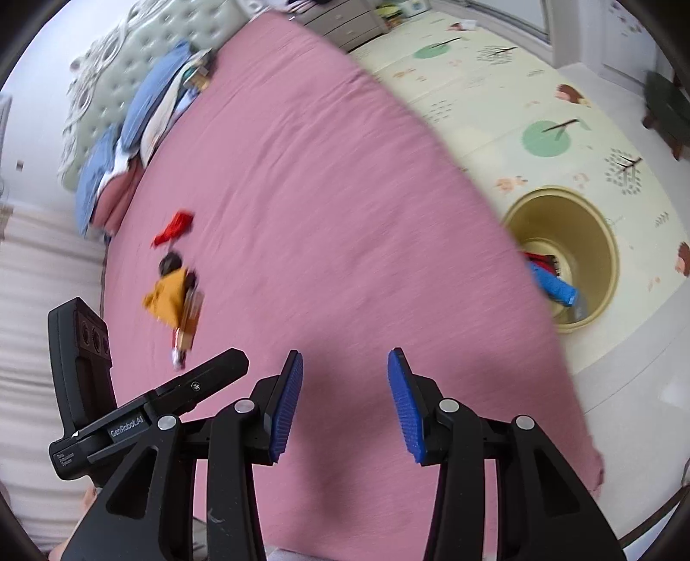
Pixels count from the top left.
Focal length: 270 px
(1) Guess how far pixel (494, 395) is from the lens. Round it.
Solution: 0.19 m
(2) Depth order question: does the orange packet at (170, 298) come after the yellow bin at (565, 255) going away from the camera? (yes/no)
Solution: no
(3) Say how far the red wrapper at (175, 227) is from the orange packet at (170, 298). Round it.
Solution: 0.19 m
